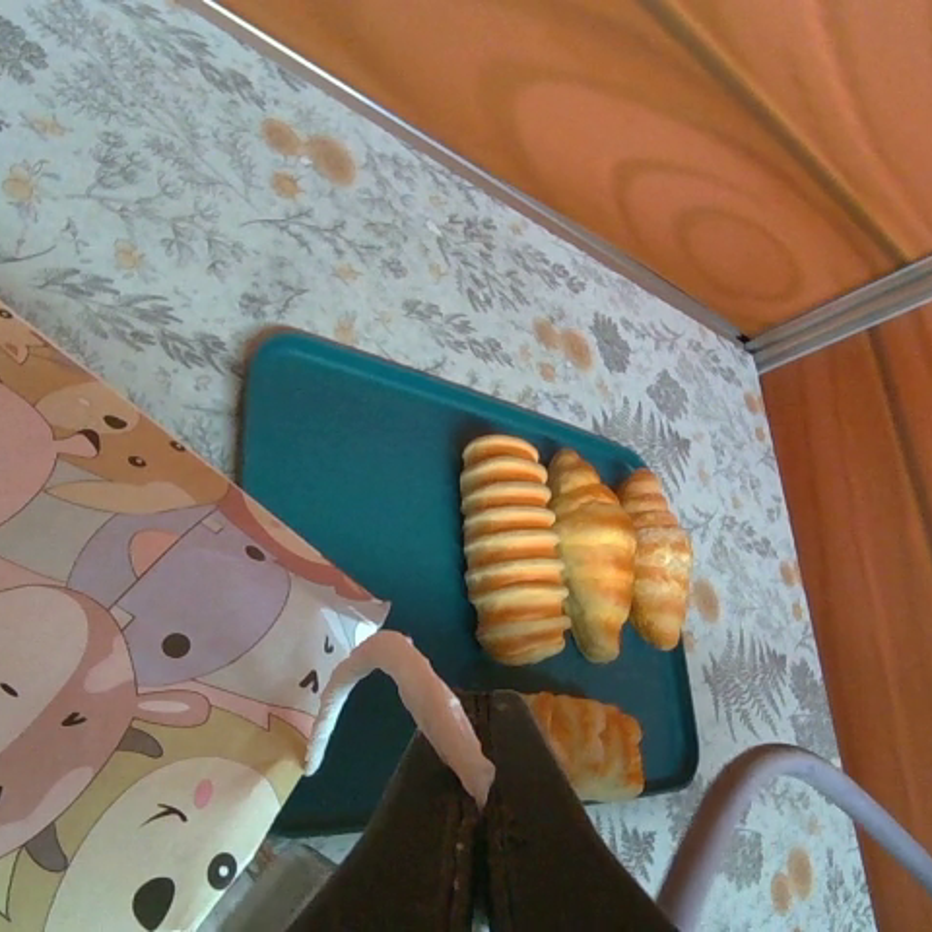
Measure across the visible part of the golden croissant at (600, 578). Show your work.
True size ≈ 14.0 cm
Endpoints: (583, 461), (613, 659)
Size in the image = √((613 - 583)² + (659 - 461)²) = 200 px
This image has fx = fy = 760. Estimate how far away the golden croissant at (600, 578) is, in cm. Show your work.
Distance from the camera = focal length × true size / size in the image = 760 × 14.0 / 200 = 53.2 cm
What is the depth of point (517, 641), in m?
0.453
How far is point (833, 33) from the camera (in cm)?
58.5
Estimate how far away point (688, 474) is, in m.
0.728
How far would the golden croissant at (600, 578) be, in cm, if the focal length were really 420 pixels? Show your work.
Distance from the camera = focal length × true size / size in the image = 420 × 14.0 / 200 = 29.4 cm
